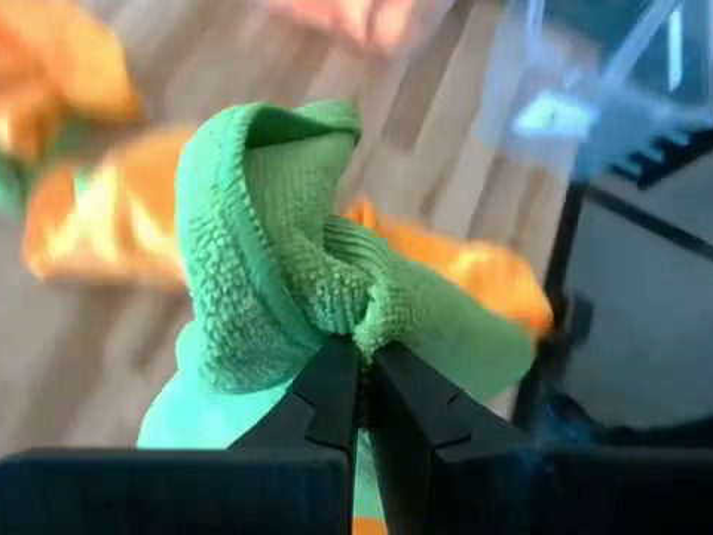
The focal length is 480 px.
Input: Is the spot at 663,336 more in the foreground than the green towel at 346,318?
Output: No
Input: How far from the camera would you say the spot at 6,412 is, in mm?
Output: It's about 357 millimeters away.
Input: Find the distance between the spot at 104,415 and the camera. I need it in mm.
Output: Estimated at 376 millimeters.
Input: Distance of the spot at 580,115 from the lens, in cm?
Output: About 46 centimeters from the camera.
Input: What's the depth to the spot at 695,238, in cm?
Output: I'd estimate 181 centimeters.
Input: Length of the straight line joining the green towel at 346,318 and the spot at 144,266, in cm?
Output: roughly 34 centimeters
